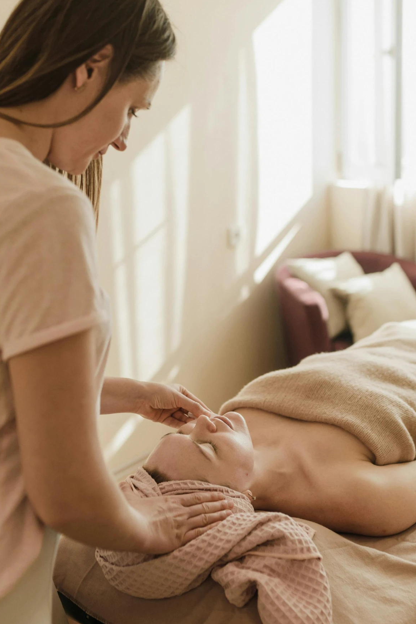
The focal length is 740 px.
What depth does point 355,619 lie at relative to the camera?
1275mm

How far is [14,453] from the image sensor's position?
0.93 m

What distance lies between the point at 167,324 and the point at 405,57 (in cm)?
196

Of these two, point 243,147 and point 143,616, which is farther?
point 243,147

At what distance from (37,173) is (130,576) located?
796mm

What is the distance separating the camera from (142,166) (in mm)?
3143

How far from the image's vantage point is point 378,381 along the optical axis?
2009 mm

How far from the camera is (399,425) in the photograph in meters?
1.81

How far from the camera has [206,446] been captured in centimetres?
162

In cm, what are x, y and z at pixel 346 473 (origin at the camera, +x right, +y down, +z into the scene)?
(31, 36, 166)

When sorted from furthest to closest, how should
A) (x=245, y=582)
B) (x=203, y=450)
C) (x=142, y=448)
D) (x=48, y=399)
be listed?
1. (x=142, y=448)
2. (x=203, y=450)
3. (x=245, y=582)
4. (x=48, y=399)

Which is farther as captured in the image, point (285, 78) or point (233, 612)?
point (285, 78)

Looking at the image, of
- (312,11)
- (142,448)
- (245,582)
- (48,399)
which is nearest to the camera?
(48,399)

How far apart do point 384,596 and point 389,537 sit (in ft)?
0.87

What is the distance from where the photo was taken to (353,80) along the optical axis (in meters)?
4.31

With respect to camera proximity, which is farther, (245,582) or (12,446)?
(245,582)

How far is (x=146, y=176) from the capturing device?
3169 millimetres

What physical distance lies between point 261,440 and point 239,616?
64 cm

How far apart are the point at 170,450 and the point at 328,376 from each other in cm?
54

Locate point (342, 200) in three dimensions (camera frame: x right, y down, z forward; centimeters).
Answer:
(81, -67, 442)

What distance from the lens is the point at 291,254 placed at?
423cm

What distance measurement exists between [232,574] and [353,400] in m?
0.72

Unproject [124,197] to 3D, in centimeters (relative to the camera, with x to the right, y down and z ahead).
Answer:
(-35, -48, 307)
